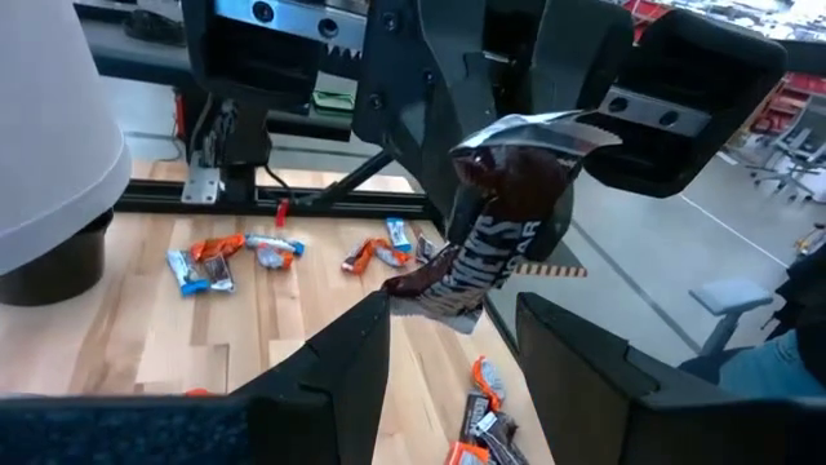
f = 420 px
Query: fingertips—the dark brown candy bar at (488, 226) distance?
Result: The gap from the gripper tips to the dark brown candy bar at (488, 226) is around 40 mm.
